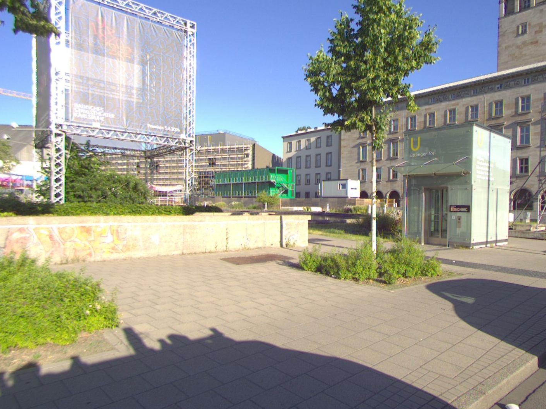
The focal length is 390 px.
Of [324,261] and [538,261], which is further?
[538,261]

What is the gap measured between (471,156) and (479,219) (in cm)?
215

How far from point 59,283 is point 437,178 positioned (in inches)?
482

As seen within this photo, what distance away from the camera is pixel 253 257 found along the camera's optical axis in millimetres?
9205

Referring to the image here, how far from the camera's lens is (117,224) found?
876 cm

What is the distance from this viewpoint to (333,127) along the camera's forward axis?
338 inches

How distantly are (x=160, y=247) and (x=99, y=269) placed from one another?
1.97 meters

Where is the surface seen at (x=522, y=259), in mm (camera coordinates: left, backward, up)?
(-6770, -9918, -1425)

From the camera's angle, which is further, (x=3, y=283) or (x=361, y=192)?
(x=361, y=192)

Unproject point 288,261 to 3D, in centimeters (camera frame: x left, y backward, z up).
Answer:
(-36, -881, -126)

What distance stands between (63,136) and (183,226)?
9.97m

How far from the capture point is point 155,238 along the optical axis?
925 cm

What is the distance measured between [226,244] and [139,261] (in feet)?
8.39

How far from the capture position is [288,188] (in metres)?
79.6

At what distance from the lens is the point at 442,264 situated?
8.43 meters

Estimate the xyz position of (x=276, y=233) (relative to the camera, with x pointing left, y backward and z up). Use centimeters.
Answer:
(-11, -1136, -81)

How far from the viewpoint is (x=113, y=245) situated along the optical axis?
8724 mm

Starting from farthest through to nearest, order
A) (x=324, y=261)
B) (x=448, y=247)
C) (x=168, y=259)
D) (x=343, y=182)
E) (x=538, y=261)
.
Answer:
(x=343, y=182) → (x=448, y=247) → (x=538, y=261) → (x=168, y=259) → (x=324, y=261)

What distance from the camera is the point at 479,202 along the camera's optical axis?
42.3ft

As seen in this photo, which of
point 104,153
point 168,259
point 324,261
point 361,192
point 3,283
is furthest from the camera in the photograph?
point 361,192

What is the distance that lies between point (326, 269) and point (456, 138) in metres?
8.57

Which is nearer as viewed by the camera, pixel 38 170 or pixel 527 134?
pixel 38 170

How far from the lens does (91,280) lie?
21.4 ft
